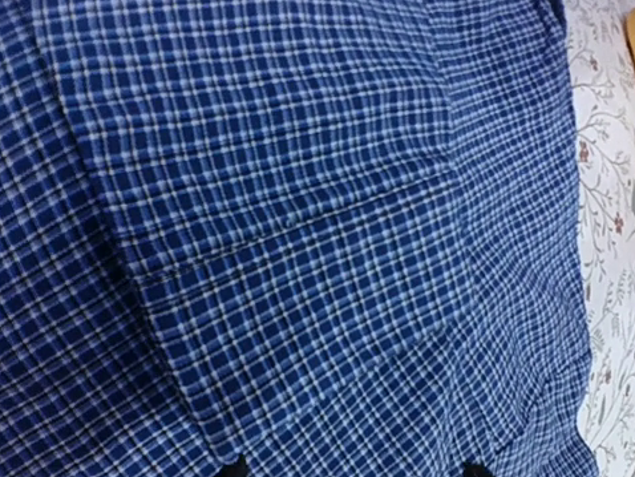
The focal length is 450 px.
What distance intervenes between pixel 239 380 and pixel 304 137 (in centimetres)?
7.3

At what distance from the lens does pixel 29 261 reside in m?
0.10

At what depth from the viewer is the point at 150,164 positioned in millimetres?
109

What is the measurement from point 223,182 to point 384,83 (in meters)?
0.07

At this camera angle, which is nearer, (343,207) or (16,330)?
(16,330)

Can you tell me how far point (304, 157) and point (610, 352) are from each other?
28.2cm

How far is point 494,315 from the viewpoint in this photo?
18.6 centimetres

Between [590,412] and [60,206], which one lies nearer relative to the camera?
[60,206]

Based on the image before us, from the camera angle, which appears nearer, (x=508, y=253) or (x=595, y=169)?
(x=508, y=253)

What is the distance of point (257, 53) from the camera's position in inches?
5.08

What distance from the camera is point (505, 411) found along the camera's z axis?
0.18m

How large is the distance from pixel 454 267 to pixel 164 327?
0.10 meters

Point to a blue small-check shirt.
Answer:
(265,210)

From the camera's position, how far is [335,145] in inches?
5.58

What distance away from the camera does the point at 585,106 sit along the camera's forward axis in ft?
0.89

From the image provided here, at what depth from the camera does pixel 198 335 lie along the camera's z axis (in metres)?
0.11

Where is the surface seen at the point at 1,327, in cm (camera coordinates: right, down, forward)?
(-7.9, 2.1, 9.3)

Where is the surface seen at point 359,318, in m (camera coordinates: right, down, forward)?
(0.013, 0.025, 0.140)
